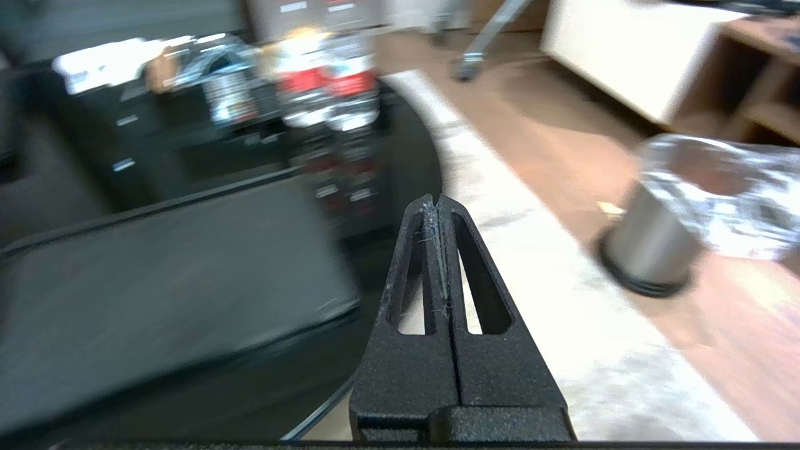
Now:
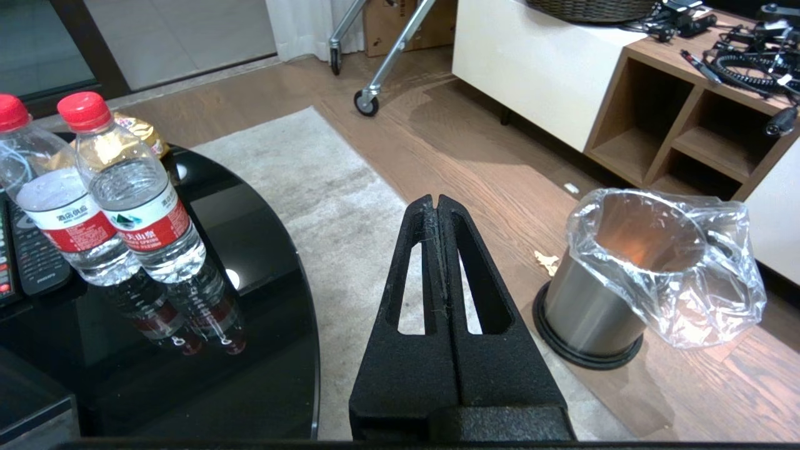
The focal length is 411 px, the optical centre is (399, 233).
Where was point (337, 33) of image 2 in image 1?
[444, 8]
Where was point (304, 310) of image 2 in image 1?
[433, 151]
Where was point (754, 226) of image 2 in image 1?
out of view
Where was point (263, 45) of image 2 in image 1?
[375, 16]
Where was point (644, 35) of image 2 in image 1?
[739, 14]
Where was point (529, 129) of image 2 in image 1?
[614, 106]
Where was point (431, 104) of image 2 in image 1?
[522, 78]
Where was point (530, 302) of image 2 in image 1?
[597, 241]
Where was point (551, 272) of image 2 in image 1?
[618, 219]
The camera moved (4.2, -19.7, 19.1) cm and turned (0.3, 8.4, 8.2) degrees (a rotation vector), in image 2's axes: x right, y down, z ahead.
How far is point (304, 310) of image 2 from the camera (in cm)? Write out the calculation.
Same point in image 1: (433, 151)
Lens distortion: small
Without the rotation = (433, 151) rotated by (-0.3, -8.4, -8.2) degrees = (361, 153)
Parallax in y = 153 - 310 = -157 px
Pixels from centre = 153 - 233 = -80 px
Depth = (focal length · move down - pixels from centre · move ahead) / parallax = (411 · (-19.7) - (-80) · 19.1) / (-157) = (-8096.7 - (-1528)) / (-157) = -6568.7 / (-157) = 41.8 cm
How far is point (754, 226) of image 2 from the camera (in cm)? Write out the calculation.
Same point in image 1: out of view, so can't triangulate
Depth ≈ 83.3 cm
